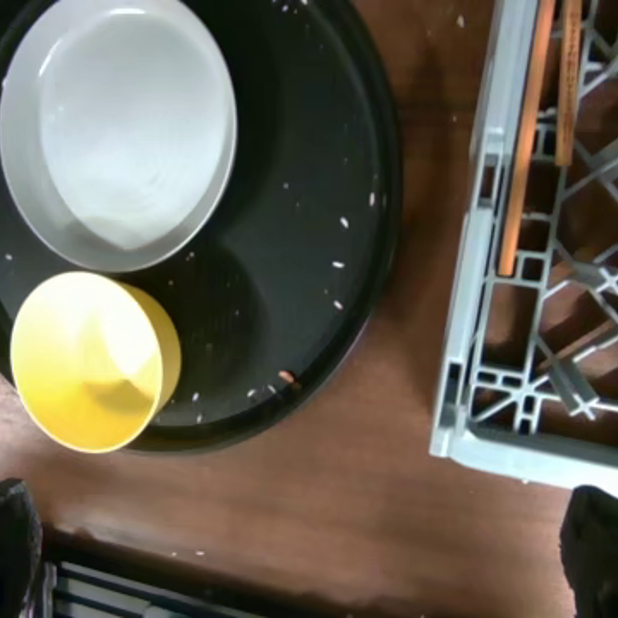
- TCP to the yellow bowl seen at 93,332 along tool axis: 29.5 cm
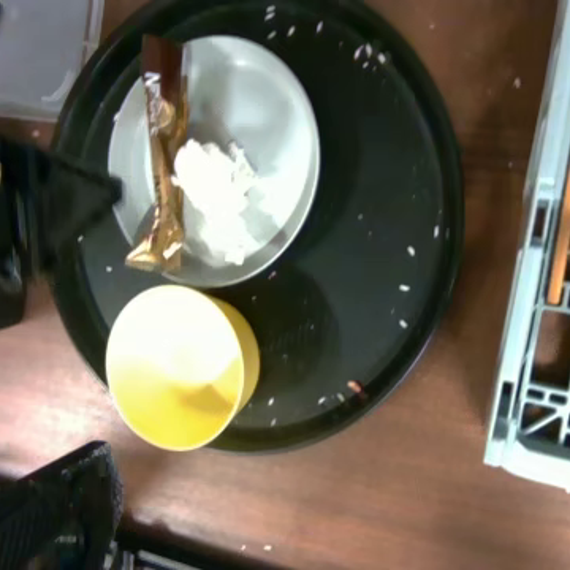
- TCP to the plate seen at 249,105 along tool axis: 34.7 cm
